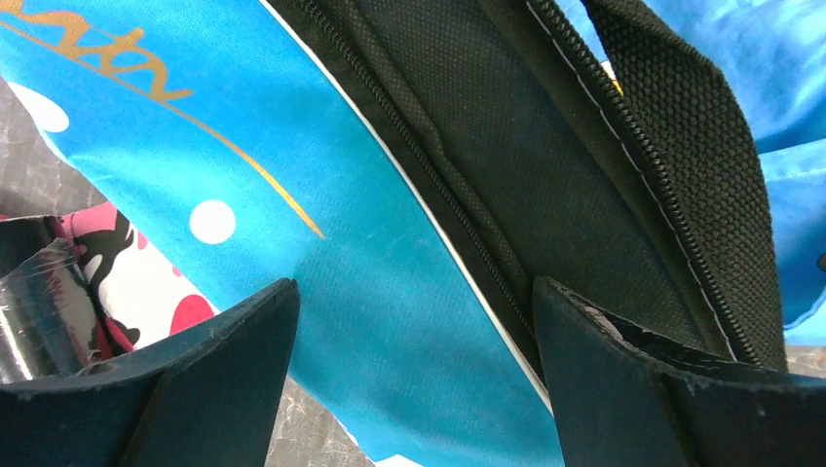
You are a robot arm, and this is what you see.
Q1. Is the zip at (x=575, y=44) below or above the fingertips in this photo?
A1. In the photo, the zip at (x=575, y=44) is above the fingertips.

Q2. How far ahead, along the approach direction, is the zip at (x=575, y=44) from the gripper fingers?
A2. In the pointing direction, the distance still to close between the jaws and the zip at (x=575, y=44) is 1.5cm.

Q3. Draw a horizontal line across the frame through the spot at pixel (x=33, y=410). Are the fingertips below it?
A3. No.

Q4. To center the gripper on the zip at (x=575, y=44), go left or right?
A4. Relative to the end effector, the zip at (x=575, y=44) falls on the right.

